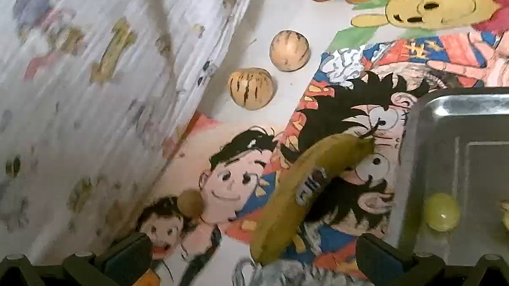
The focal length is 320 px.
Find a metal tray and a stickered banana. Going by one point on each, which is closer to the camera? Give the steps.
Metal tray: at (466, 148), depth ≈ 21.1 cm
Stickered banana: at (321, 163), depth ≈ 24.1 cm
Comparison: 21.1 < 24.1
Closer to the camera: metal tray
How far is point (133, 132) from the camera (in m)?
0.312
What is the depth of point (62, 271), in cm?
7.2
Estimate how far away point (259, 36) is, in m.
0.465
